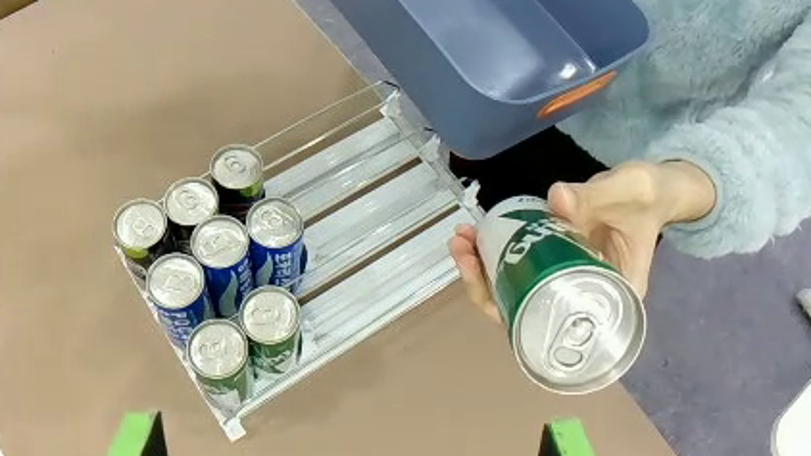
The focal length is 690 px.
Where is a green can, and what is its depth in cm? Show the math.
Location: (271, 308)
Edges: (245, 330), (300, 330)
Size in pixels = 300 - 245 = 55 px
Physical size ≈ 4.7 cm
Depth = focal length * physical size / size in pixels = 690 * 4.7 / 55 = 59.0 cm
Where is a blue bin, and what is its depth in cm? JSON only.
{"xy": [492, 20], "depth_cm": 61.7}
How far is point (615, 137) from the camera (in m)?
0.708
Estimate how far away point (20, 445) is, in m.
0.648
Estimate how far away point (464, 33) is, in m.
0.604
